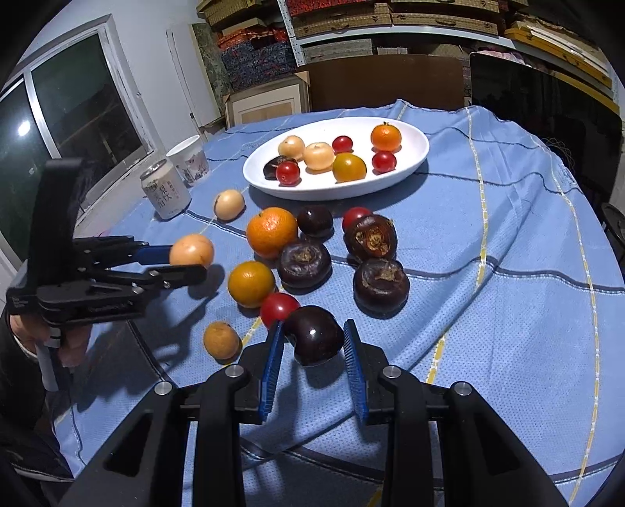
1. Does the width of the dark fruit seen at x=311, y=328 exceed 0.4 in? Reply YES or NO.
YES.
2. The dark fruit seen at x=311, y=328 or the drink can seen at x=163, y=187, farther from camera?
The drink can is the farther one.
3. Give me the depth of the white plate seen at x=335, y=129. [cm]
37.9 cm from the camera.
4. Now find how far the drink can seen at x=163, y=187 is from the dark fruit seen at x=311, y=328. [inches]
Best guess: 13.1 in.
